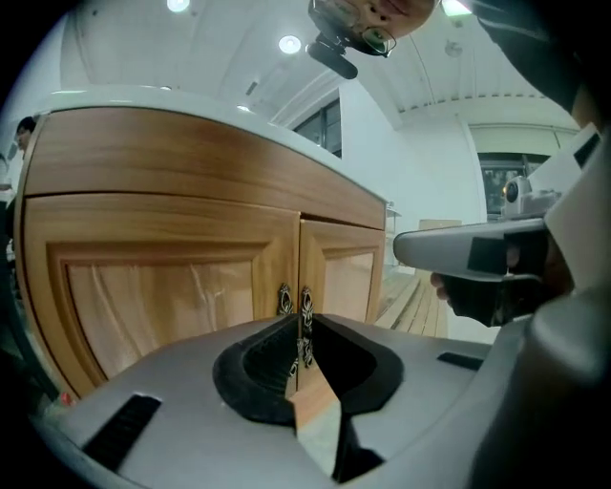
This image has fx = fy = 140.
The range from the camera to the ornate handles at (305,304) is 16.6 cm.
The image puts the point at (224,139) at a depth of 10.0 cm.
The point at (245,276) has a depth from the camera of 12.9 cm.
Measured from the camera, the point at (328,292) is 21.6 cm away.
